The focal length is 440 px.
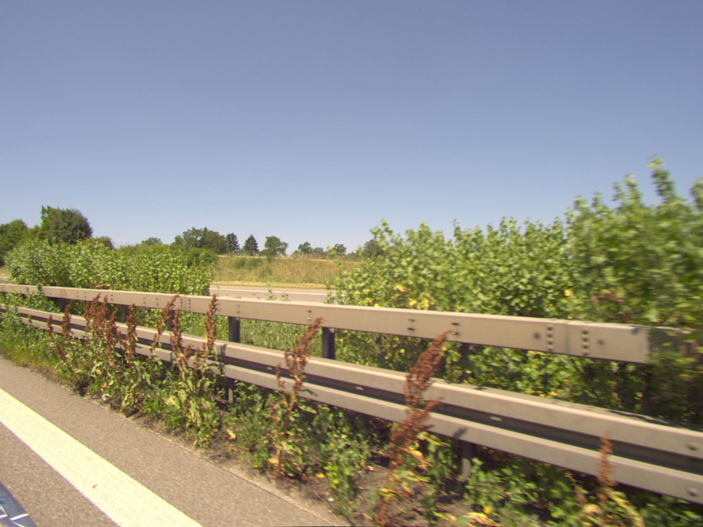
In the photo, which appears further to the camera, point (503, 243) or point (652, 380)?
point (503, 243)

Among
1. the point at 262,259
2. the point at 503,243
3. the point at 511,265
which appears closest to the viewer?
the point at 511,265

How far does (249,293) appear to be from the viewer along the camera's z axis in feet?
20.9

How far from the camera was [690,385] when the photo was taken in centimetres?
225

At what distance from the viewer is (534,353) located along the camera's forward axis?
2.57m

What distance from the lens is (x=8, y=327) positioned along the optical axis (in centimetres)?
878

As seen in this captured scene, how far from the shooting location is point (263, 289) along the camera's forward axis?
6.49 metres

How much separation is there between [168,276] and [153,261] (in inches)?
26.5

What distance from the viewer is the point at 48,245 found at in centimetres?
823

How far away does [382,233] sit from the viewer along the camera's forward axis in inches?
136

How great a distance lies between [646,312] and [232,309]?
19.8 ft

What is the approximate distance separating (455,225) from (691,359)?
2674 mm

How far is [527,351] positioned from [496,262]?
1.82m

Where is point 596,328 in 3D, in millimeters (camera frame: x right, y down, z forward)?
(1522, 395, 2816)

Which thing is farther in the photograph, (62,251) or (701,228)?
(62,251)

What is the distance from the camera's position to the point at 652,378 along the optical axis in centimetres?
242

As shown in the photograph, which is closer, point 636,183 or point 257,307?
point 636,183

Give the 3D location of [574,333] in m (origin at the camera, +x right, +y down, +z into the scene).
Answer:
(1.21, 0.37, 2.44)

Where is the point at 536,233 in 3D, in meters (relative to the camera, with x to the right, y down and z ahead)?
(1.70, -0.27, 4.12)

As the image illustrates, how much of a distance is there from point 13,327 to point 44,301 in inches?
113

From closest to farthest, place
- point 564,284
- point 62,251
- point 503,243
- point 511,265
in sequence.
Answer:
point 511,265 → point 503,243 → point 62,251 → point 564,284

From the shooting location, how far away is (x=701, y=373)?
1.98 metres

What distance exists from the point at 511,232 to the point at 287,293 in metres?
3.30
